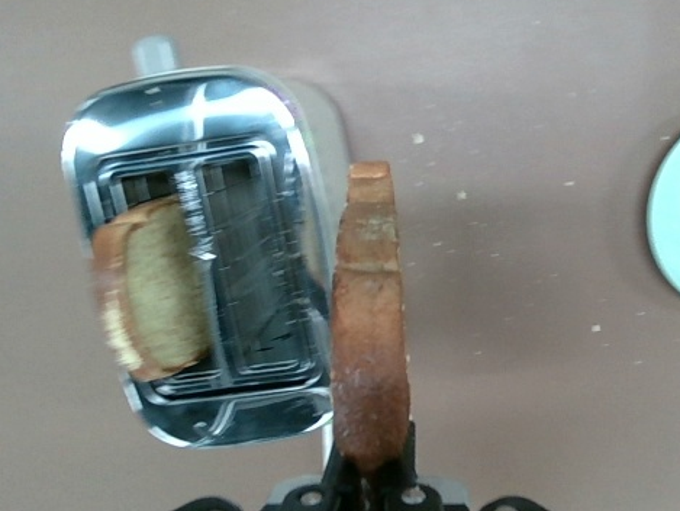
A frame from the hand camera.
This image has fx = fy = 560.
From this vantage point, how far off is the slice at (150, 285)? Its depth is about 33.3 cm.
Please estimate the real-world length of the slice at (150, 285), taking its longest visible dimension. Around 10.4 cm, longest side.
